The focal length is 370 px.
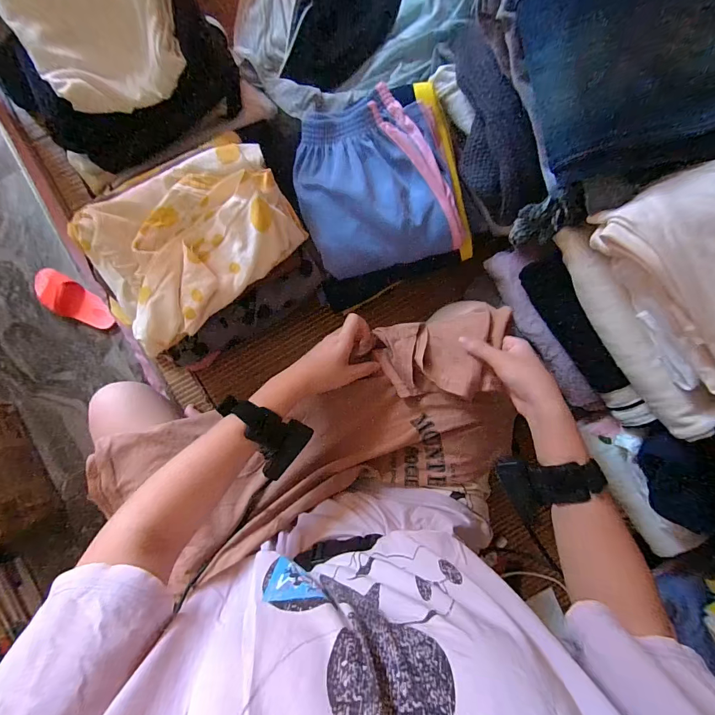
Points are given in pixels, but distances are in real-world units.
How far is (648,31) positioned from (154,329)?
0.575m

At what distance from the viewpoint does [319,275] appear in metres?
0.532

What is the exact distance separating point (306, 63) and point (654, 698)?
2.760 ft

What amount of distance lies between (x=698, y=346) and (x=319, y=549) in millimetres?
429

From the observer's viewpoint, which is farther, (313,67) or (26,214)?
(26,214)

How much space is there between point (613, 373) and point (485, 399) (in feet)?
0.493

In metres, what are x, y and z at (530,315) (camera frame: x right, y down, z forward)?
(0.239, -0.058, 0.507)

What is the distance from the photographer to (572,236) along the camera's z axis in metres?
0.406

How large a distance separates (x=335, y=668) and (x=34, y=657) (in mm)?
159

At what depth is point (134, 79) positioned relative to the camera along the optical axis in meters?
0.452

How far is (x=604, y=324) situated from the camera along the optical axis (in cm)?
42.1

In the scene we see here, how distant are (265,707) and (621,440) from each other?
498mm

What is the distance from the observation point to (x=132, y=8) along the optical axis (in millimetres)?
424

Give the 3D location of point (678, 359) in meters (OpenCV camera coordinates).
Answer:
(0.328, 0.003, 0.374)

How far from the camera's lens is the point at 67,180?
0.622 metres

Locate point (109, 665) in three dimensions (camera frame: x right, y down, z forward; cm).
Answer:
(-13.7, 17.1, 20.3)

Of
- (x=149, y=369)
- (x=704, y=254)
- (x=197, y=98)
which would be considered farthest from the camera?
(x=149, y=369)

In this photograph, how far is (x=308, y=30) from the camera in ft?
1.974

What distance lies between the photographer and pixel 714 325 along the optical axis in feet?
1.082

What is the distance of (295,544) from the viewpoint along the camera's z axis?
0.429 meters

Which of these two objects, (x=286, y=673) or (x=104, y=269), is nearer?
(x=286, y=673)

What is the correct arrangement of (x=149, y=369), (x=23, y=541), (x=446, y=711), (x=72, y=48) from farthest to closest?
(x=23, y=541) → (x=149, y=369) → (x=72, y=48) → (x=446, y=711)

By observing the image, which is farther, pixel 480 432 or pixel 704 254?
pixel 480 432
